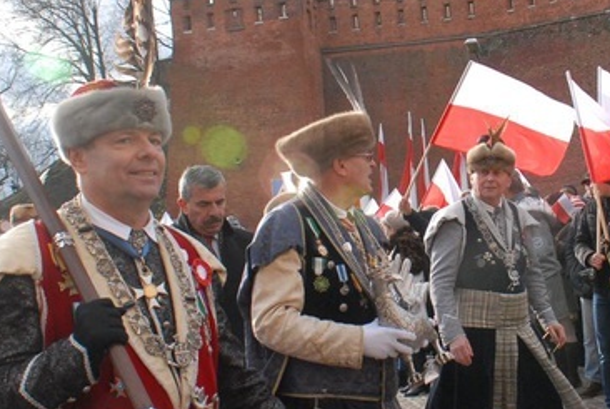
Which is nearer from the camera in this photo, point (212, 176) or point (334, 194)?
point (334, 194)

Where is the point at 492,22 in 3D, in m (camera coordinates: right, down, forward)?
(5.61, -5.45, 32.07)

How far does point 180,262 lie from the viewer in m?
2.84

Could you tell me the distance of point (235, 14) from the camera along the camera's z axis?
33.1 meters

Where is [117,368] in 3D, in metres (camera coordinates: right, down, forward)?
(-0.41, 0.36, 2.44)

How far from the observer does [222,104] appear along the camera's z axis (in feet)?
107

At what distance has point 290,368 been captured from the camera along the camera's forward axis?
373 cm

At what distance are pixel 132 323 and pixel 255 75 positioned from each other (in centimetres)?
3029

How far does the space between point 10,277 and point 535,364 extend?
3.85m

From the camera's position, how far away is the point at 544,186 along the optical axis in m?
29.3

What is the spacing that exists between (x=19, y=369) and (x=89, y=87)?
758 millimetres

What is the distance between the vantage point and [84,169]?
2.75 m

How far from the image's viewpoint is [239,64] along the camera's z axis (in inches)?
1293

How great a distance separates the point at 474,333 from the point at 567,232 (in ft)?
15.3

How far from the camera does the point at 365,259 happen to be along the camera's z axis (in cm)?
385

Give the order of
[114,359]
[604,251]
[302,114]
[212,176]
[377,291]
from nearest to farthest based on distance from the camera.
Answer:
[114,359] → [377,291] → [212,176] → [604,251] → [302,114]

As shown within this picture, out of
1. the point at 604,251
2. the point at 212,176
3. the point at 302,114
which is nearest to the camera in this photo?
the point at 212,176

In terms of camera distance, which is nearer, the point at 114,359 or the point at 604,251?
the point at 114,359

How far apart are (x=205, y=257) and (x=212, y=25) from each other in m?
30.7

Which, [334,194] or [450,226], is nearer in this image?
[334,194]

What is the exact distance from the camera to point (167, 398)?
2.60 m

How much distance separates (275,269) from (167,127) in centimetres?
96

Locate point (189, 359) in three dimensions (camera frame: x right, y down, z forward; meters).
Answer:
(-0.28, 0.38, 2.65)
